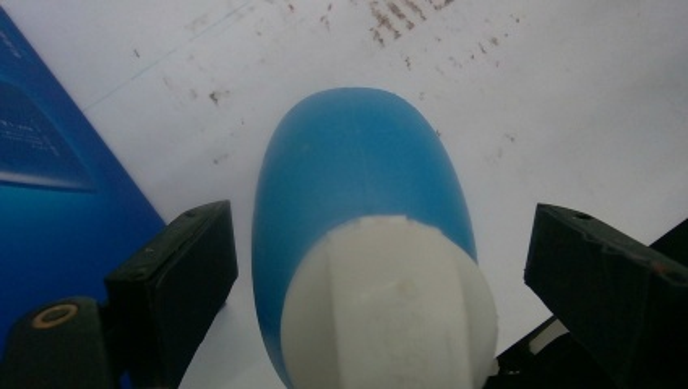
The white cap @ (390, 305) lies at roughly 5 cm from the camera.
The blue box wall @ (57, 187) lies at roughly 16 cm from the camera.
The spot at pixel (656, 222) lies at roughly 25 cm from the camera.
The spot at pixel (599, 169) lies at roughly 25 cm from the camera.
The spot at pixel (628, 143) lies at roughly 25 cm from the camera.
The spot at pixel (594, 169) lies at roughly 25 cm from the camera.
